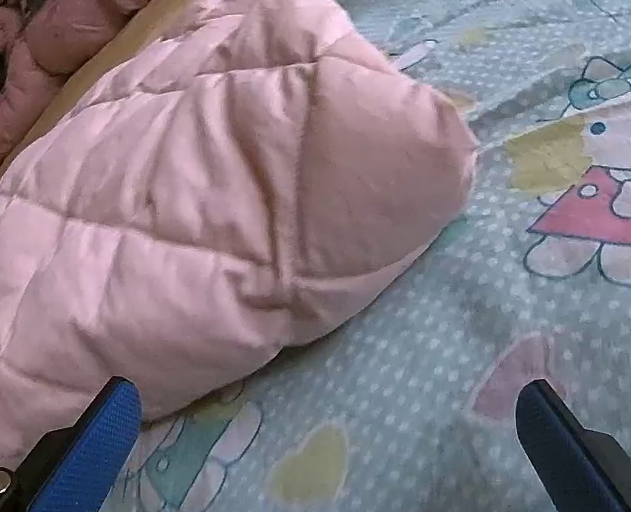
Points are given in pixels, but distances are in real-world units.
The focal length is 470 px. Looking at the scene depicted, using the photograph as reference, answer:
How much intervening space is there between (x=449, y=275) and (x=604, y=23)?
0.147 meters

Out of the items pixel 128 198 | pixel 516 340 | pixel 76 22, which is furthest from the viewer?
pixel 76 22

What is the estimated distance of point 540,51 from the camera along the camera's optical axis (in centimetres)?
18.6

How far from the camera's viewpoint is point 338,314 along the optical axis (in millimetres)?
149

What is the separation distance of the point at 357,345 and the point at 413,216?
5.6 centimetres

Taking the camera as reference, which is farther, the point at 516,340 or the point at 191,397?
the point at 191,397

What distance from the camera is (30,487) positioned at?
6.4 cm

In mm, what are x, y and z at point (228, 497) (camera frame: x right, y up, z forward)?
(-34, -93, 162)

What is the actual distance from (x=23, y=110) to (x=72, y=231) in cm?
136.8

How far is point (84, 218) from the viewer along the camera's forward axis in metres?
0.183

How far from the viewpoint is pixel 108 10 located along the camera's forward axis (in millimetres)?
1067

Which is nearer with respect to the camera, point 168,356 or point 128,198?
point 168,356

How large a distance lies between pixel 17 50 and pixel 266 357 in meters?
1.525

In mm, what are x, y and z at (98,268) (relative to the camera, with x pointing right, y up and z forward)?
(-80, -5, 160)

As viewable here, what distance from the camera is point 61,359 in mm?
159

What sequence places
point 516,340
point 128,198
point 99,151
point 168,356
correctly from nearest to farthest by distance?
point 516,340
point 168,356
point 128,198
point 99,151

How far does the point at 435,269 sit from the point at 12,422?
20.3cm

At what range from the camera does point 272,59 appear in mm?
163

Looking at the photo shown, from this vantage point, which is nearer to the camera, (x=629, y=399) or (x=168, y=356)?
(x=629, y=399)

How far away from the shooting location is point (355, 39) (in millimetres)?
151

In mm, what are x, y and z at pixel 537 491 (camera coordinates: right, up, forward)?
(60, -64, 104)

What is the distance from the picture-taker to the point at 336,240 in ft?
0.444

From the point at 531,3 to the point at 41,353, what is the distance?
290mm
